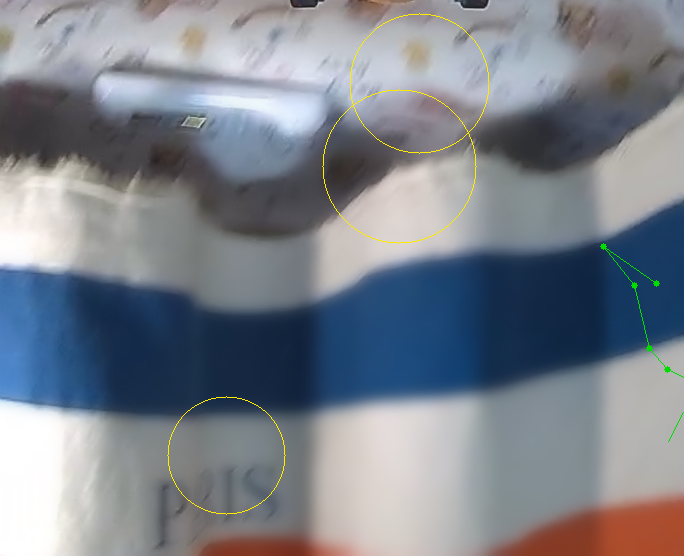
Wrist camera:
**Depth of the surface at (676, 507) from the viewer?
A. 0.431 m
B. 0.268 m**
B.

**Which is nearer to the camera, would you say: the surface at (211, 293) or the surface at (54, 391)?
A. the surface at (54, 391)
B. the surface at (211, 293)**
A.

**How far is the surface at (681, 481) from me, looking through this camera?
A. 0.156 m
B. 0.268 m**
B.

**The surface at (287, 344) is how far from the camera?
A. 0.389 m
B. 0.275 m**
A.

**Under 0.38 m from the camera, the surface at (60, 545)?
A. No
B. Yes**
B.

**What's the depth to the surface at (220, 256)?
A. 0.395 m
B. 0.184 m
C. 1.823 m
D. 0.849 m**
A.

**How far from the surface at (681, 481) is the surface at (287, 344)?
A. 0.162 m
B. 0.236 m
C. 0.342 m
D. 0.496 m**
B.

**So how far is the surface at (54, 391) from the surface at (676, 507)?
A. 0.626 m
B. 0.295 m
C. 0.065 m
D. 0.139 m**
B.

